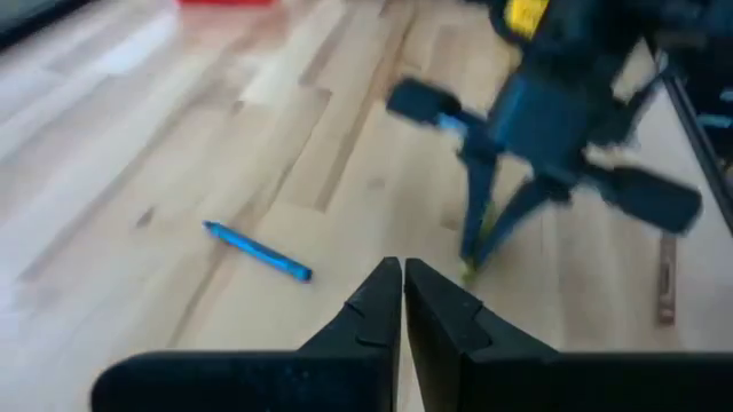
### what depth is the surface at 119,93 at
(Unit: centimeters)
Looks like 37.0 centimetres.

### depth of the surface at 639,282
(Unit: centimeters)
Somewhere near 26.5 centimetres.

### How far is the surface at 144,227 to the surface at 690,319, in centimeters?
That's roughly 38.9 centimetres.

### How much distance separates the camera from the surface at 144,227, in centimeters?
I'd say 27.2 centimetres.

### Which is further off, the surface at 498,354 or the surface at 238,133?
The surface at 238,133 is deeper.

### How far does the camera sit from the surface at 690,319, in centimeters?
The surface at 690,319 sits about 24.9 centimetres away.

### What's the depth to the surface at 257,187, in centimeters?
I'd estimate 30.2 centimetres.

